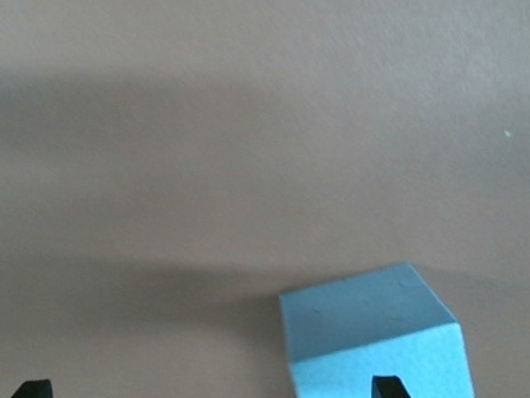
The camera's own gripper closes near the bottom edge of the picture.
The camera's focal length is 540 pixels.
Is the blue cube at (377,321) left or right of the gripper, and by how much, in cm? Answer in a sentence.
=> For the fingers to line up with the blue cube, the hand should shift 5.9 cm right.
How far in front of the end effector tip, along its axis, is the blue cube, in cm? Answer in a sentence.
=> The approach depth from the fingertips to the blue cube is about 3.8 cm.
how far up or down should you move the gripper, in its own frame, to line up on the blue cube, in cm? Answer in a sentence.
=> In the wrist camera image, the vertical offset of the blue cube from the gripper's pointing line is 0.6 cm up.
